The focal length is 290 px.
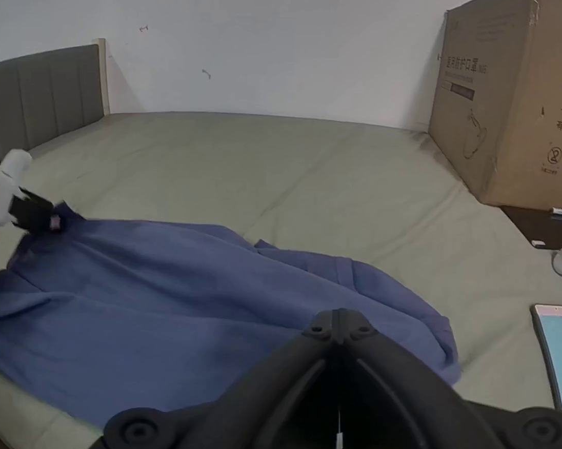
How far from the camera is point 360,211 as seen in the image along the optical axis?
49.0 cm

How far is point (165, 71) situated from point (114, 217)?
953mm

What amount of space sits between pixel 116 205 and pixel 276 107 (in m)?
0.801

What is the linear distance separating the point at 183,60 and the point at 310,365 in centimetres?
131.4

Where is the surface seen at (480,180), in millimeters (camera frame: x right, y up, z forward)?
(440, 91, 538)

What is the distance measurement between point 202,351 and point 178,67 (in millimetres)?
1221

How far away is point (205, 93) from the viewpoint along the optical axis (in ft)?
3.735

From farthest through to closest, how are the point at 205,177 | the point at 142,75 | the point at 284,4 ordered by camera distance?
1. the point at 142,75
2. the point at 284,4
3. the point at 205,177

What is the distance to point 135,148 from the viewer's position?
2.503 feet

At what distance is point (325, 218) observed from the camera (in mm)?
470

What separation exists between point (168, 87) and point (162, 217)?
95.6 centimetres

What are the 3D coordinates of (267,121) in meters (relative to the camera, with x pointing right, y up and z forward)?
(-0.056, 0.373, 1.020)

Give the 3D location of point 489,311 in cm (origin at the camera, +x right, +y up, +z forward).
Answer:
(24.9, -11.6, 28.5)

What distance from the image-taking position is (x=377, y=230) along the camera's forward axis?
0.440 meters

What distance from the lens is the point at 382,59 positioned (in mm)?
914

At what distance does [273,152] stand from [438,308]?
21.90 inches

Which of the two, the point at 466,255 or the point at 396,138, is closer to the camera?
the point at 466,255

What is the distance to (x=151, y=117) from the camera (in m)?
1.098

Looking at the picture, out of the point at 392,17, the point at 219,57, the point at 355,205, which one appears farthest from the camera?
the point at 219,57

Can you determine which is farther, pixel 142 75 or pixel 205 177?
pixel 142 75

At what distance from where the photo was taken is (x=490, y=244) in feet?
1.305

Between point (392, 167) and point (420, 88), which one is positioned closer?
point (392, 167)

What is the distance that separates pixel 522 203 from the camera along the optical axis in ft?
1.612
